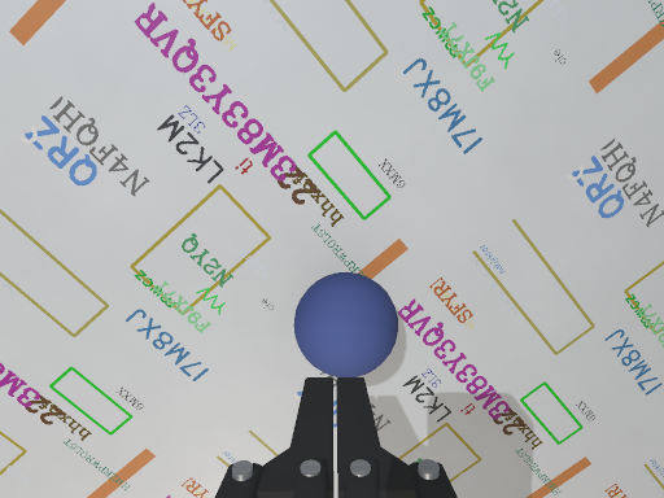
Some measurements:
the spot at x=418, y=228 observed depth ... 0.20m.
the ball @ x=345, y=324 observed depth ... 0.16m.
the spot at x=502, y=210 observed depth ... 0.20m.
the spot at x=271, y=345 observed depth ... 0.21m.
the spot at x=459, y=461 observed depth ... 0.24m.
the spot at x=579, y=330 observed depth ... 0.22m.
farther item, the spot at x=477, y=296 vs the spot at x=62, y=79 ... The spot at x=477, y=296.
